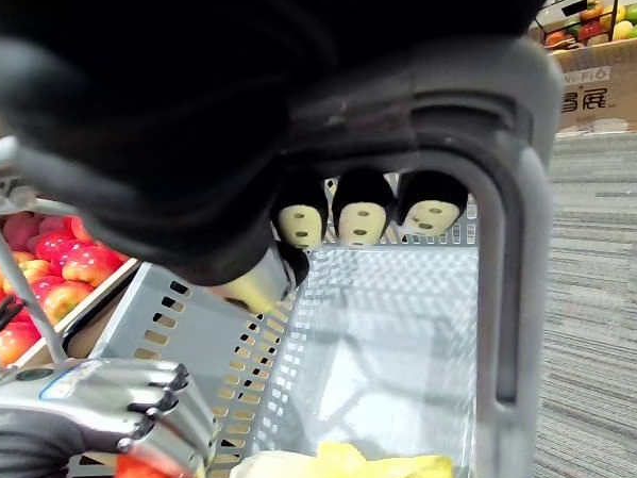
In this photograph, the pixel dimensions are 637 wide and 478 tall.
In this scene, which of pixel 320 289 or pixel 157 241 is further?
pixel 320 289

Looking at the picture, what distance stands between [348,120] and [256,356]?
0.30 meters

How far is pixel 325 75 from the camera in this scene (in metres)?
0.06

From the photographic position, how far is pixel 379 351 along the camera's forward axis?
1.063 ft

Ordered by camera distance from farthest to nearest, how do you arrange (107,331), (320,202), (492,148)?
(107,331), (320,202), (492,148)

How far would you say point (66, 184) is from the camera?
0.05m

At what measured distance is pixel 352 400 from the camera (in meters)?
0.31

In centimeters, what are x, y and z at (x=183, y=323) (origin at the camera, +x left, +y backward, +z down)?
(11.3, -26.2, 7.1)

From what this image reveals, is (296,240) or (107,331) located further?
(107,331)

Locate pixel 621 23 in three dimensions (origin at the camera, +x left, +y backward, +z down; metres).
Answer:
(-0.751, -0.823, -0.532)

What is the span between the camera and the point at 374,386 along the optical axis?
0.31m

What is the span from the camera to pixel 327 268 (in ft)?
1.33

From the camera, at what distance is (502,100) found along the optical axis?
5.6cm

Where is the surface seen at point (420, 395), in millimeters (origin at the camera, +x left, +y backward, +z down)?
(-93, -291, 144)

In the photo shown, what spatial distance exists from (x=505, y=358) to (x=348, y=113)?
0.205 feet

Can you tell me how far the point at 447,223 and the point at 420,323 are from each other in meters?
0.26

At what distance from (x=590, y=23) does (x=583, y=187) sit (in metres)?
0.51

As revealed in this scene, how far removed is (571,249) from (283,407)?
0.63 m

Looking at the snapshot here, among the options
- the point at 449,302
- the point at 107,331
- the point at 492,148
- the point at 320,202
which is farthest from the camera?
the point at 449,302

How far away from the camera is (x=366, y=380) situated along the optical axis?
0.31 meters

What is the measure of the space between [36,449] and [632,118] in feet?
3.80

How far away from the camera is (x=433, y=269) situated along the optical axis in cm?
35.4

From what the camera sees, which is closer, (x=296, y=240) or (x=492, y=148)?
(x=492, y=148)
